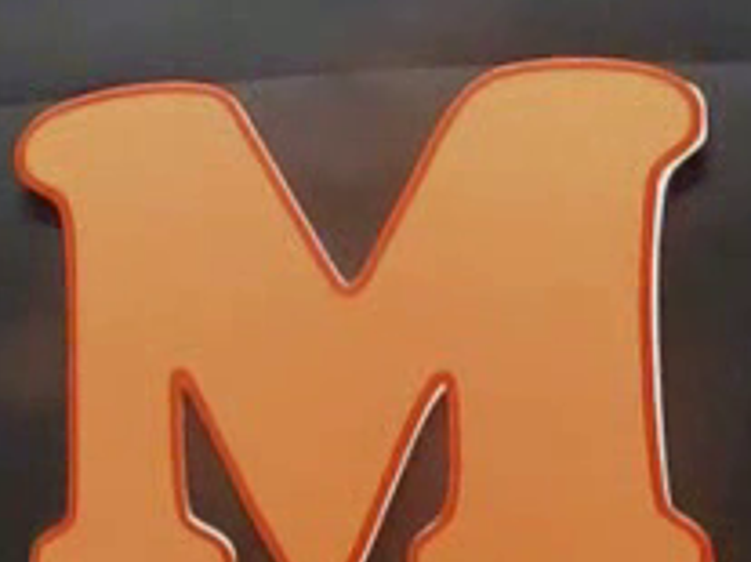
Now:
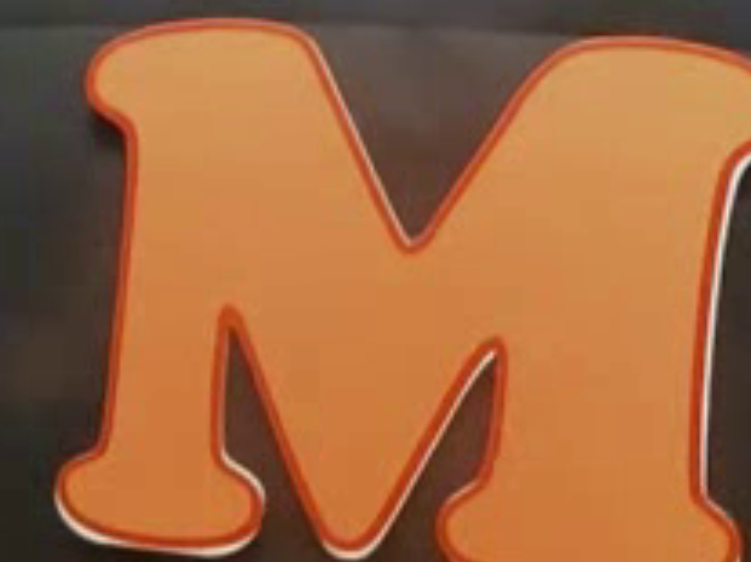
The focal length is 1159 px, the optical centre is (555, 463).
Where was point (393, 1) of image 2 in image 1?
[309, 49]
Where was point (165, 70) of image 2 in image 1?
[92, 140]
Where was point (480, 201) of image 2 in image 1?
[413, 236]
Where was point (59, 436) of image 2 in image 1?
[28, 513]
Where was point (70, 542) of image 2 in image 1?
out of view
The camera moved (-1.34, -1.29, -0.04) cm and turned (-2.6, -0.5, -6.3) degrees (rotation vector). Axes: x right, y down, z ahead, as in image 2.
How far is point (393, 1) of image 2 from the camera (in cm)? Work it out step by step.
Match in image 1: (309, 49)
Lens distortion: too large to triangulate
Estimated depth ≈ 55.4 cm
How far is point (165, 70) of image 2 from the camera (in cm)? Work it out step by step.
Match in image 1: (92, 140)
Lens distortion: too large to triangulate
Estimated depth ≈ 56.1 cm
